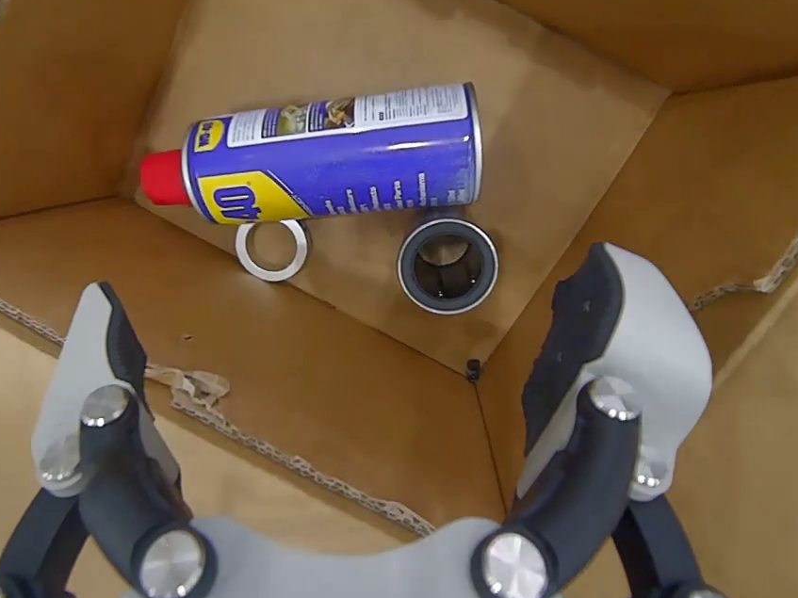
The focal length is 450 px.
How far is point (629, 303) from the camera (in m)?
0.082
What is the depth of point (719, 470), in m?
0.138
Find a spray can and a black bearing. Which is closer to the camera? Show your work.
Spray can: at (339, 154), depth ≈ 22.9 cm
Black bearing: at (446, 268), depth ≈ 26.0 cm
Comparison: 22.9 < 26.0
Closer: spray can
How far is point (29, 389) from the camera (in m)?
0.174
